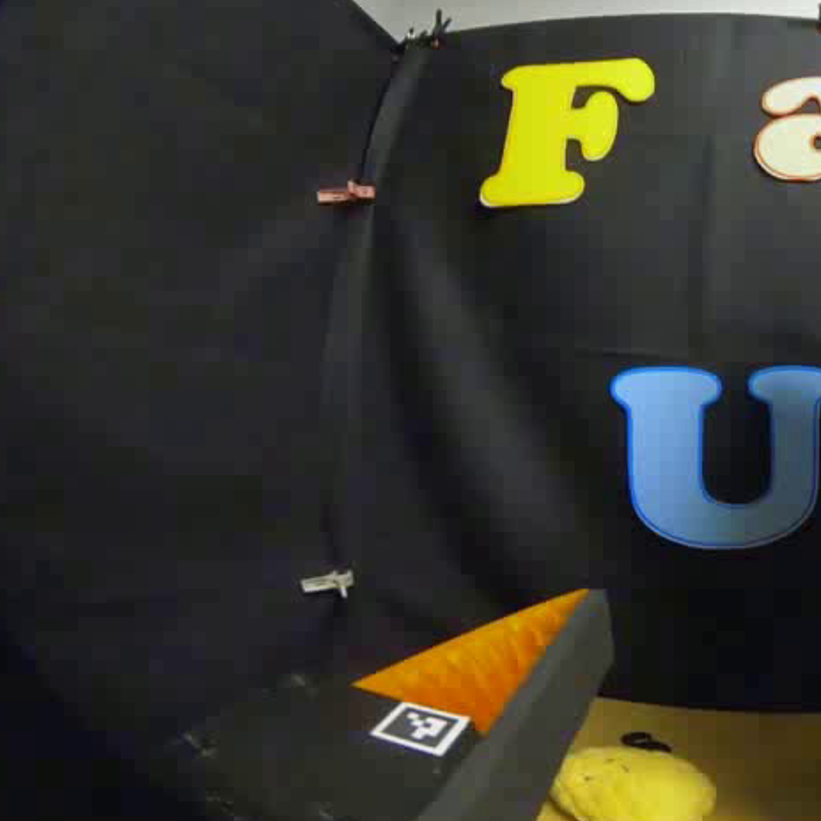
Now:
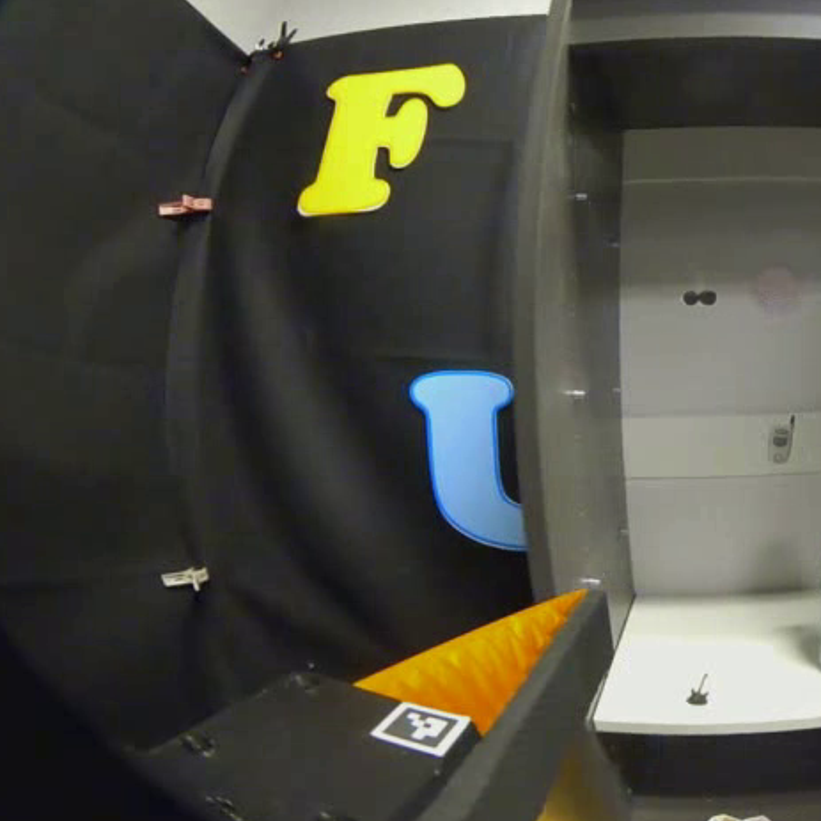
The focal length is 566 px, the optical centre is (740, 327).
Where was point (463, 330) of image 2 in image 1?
[670, 327]
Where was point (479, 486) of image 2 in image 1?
[681, 486]
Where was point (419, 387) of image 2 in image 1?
[621, 384]
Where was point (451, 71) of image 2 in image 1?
[638, 66]
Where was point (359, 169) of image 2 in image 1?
[547, 160]
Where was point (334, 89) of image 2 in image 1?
[509, 79]
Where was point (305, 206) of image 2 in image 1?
[489, 197]
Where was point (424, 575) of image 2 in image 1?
[619, 578]
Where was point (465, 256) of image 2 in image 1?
[673, 252]
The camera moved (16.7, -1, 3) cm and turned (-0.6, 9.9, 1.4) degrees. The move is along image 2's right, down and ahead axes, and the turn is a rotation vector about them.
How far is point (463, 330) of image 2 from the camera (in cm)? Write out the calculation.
In image 1: (670, 327)
Lens distortion: too large to triangulate
Depth ≈ 75.9 cm
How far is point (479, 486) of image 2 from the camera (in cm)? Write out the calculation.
In image 1: (681, 486)
Lens distortion: too large to triangulate
Depth ≈ 73.6 cm
